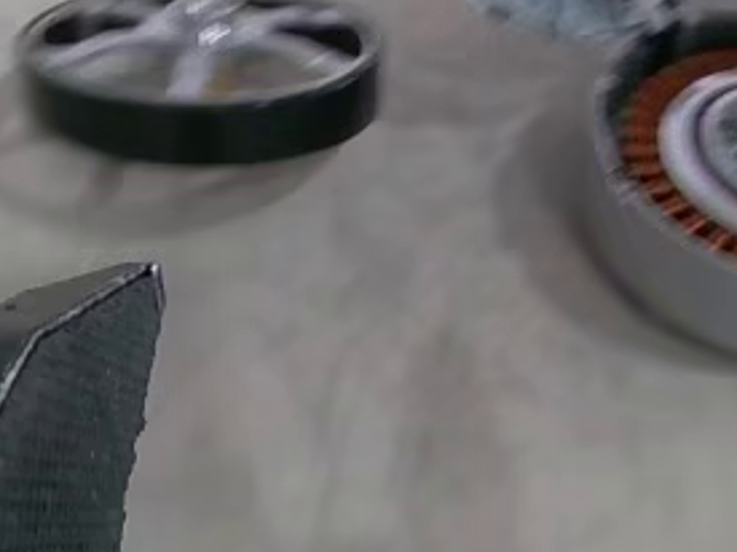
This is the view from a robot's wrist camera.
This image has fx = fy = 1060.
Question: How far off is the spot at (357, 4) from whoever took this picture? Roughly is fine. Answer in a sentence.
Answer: Along the camera's viewing axis, the spot at (357, 4) is 29 centimetres out.

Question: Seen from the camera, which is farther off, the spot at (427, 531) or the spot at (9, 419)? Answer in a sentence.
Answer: Of the pair the spot at (427, 531) and the spot at (9, 419), the one farther out is the spot at (427, 531).

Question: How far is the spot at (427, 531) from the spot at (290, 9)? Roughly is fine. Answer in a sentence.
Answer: A straight line from the spot at (427, 531) to the spot at (290, 9) would be 13 centimetres long.

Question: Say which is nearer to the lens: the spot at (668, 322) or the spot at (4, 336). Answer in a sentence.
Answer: Looking at the spot at (668, 322) and the spot at (4, 336), the camera sits closer to the spot at (4, 336).

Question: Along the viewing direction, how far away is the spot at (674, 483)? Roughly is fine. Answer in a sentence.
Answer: From the look of it, the spot at (674, 483) is 20 centimetres from the camera.

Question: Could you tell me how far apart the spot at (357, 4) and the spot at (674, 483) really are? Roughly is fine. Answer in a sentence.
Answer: Measured in 3D, the distance from the spot at (357, 4) to the spot at (674, 483) is 16 centimetres.

